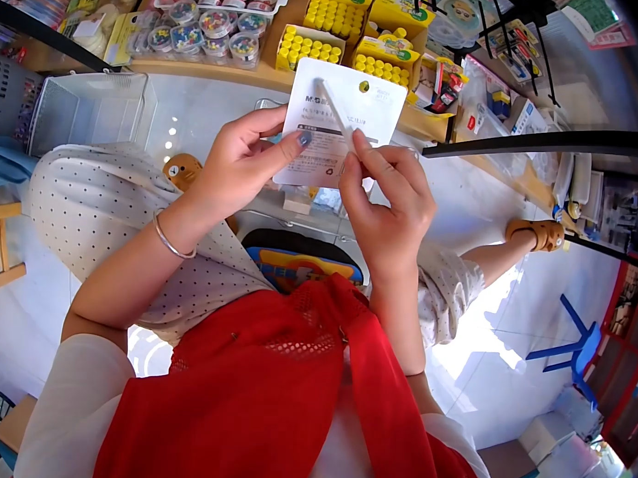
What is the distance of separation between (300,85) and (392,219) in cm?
12.6

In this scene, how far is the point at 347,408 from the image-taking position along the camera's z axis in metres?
0.216

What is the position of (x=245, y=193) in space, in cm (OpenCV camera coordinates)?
(-6.0, -3.8, 22.8)

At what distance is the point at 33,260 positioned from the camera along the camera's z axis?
623mm

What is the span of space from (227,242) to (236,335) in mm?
176

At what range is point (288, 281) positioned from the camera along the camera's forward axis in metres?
0.520

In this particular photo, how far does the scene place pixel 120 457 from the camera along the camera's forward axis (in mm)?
108

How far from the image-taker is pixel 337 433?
0.619 feet

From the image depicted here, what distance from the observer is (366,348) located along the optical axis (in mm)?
234

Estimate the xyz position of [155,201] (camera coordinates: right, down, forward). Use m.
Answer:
(-0.213, -0.052, 0.328)

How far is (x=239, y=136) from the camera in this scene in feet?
0.704

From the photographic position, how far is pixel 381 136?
25.6cm

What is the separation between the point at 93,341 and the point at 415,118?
77.0 centimetres

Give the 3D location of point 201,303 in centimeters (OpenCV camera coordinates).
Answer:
(-15.6, 8.8, 35.1)

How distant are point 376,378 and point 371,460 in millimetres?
72

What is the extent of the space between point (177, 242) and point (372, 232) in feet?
0.569

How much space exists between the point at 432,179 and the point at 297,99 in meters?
0.676

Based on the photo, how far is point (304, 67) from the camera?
19.2 centimetres
